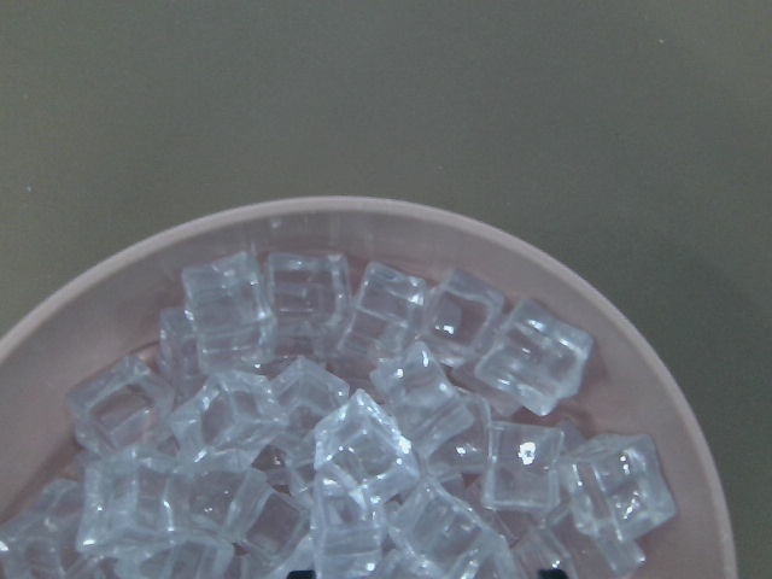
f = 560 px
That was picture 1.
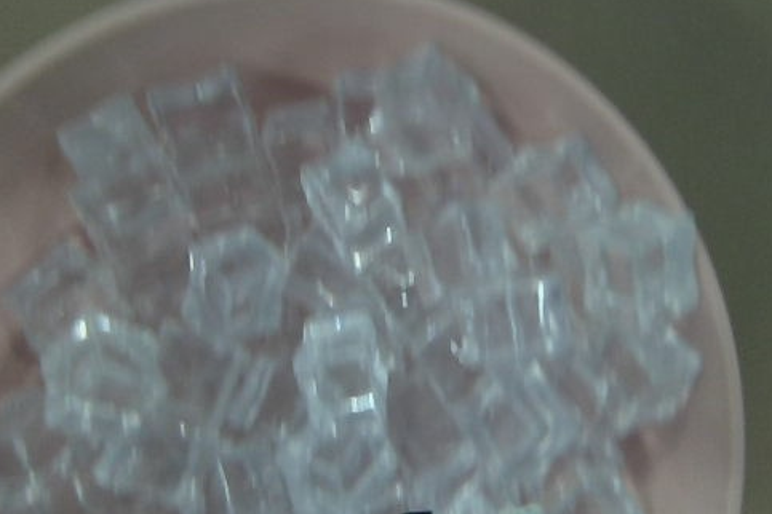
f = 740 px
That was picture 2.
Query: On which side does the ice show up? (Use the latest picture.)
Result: Left.
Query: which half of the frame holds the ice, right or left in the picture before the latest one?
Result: Right.
